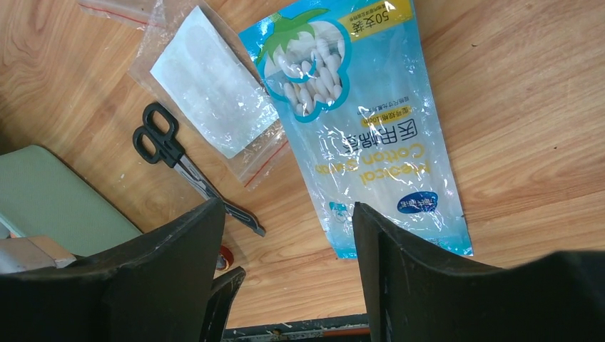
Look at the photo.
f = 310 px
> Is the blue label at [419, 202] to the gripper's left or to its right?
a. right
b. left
a. right
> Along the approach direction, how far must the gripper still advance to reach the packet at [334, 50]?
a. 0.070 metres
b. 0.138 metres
a. 0.070 metres
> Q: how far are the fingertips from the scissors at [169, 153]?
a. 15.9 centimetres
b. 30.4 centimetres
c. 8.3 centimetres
a. 15.9 centimetres
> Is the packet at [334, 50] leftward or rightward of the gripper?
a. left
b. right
b. right
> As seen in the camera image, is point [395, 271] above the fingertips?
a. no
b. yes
a. no
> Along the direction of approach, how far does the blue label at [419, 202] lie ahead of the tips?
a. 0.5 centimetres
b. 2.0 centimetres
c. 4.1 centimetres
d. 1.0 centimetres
b. 2.0 centimetres
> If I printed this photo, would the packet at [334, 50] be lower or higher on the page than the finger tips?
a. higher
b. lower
a. higher
